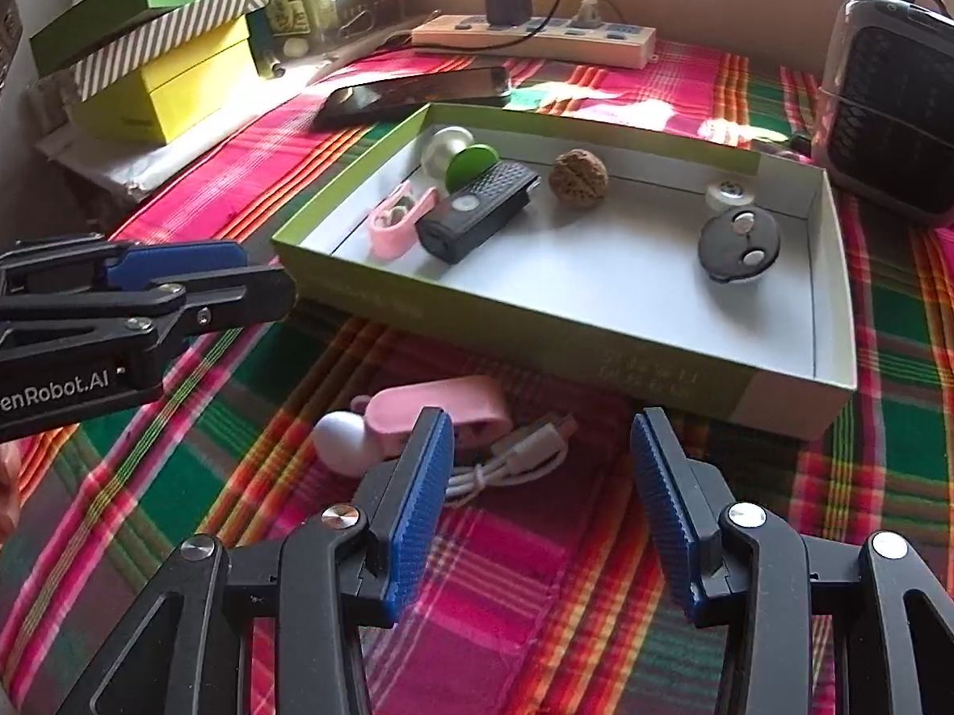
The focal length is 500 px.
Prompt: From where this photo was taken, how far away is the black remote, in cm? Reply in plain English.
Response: It's 23.0 centimeters away.

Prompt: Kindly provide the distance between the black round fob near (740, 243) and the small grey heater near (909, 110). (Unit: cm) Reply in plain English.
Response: It's about 14.9 centimeters.

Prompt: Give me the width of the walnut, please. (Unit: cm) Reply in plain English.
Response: Approximately 3.1 centimeters.

